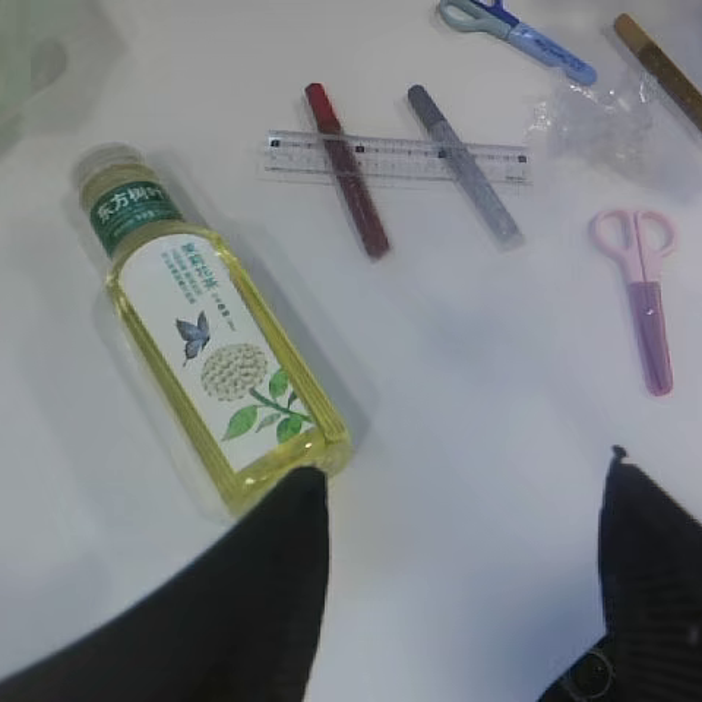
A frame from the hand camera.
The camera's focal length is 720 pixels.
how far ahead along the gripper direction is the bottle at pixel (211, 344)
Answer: Counting only the direction the gripper points, the bottle at pixel (211, 344) is ahead of the jaw tips by 7.6 inches.
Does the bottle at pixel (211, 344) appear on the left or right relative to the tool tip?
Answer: To bring the tool in line with the bottle at pixel (211, 344), nudge it left.
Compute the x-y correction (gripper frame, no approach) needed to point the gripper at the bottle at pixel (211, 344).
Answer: To center the bottle at pixel (211, 344) on the tool axis, the gripper moves 4.3 inches left and 1.9 inches down.
